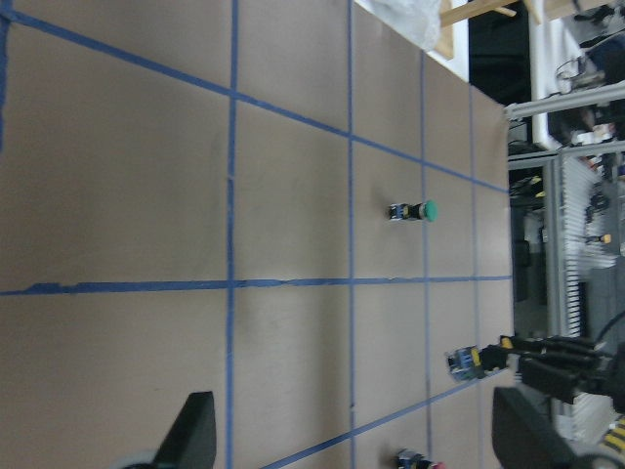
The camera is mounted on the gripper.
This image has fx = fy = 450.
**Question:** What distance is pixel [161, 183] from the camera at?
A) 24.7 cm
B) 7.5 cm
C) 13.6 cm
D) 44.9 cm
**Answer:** D

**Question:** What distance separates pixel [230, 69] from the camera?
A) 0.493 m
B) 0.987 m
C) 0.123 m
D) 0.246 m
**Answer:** A

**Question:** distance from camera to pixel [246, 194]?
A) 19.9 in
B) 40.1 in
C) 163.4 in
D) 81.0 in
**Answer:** A

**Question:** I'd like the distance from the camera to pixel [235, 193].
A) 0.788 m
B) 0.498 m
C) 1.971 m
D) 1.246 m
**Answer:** B

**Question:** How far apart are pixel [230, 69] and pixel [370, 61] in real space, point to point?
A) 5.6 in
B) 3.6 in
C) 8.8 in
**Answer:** C

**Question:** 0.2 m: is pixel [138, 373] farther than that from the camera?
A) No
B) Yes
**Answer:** B

